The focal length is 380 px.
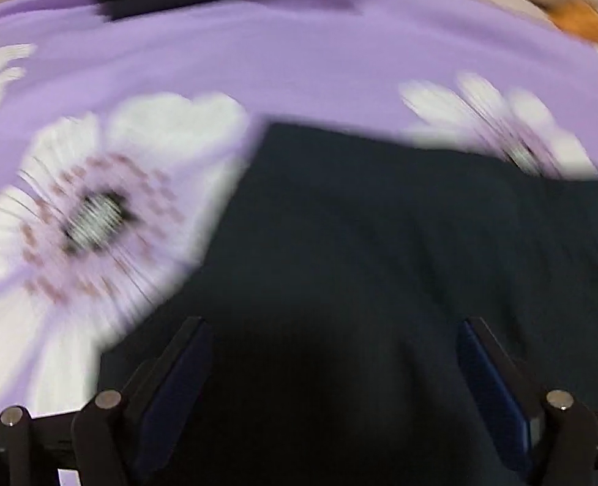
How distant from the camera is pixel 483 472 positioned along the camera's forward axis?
145 millimetres

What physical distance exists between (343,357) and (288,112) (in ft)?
0.614

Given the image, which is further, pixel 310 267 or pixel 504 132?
pixel 504 132

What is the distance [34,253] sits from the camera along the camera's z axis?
0.602ft

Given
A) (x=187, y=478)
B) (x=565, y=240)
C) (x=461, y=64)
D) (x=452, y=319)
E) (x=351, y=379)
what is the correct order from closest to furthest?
(x=187, y=478), (x=351, y=379), (x=452, y=319), (x=565, y=240), (x=461, y=64)

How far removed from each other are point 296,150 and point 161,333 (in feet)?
0.428

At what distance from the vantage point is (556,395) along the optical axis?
2.59 inches

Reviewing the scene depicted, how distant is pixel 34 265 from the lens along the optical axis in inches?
7.10

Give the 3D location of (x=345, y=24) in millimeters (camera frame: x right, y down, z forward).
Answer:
(46, -239, 362)

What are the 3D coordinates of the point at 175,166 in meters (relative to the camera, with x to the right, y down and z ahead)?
(-0.081, -0.048, 0.231)

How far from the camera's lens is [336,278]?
7.31 inches

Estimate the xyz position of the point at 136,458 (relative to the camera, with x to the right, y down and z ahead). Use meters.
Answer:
(-0.034, 0.043, 0.062)

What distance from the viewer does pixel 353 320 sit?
17.6 centimetres

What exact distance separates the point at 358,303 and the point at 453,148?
153 millimetres

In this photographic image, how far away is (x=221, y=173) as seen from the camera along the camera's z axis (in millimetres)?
235

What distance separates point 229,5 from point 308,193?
0.882ft

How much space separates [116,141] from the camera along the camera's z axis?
0.757ft

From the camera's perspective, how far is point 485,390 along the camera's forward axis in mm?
85

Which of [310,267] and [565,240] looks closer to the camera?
[310,267]

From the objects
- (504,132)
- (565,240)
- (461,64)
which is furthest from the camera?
(461,64)

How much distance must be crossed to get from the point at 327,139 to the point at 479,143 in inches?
5.87

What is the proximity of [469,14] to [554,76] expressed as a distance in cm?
15.6
